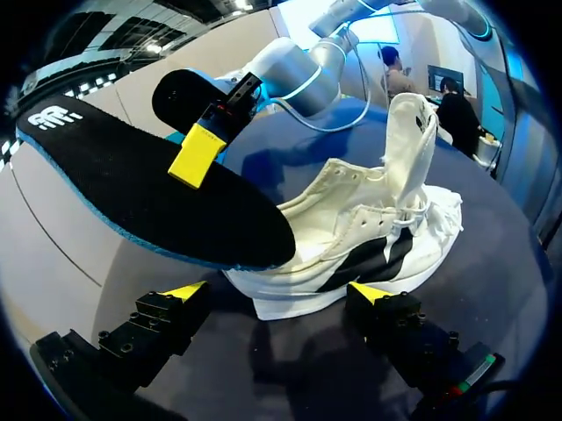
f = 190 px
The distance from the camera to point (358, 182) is 15.5 cm.
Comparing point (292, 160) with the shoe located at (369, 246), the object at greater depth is point (292, 160).
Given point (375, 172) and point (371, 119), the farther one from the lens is point (371, 119).
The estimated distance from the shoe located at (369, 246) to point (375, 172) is 7.1 cm.
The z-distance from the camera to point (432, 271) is 14.1 cm.
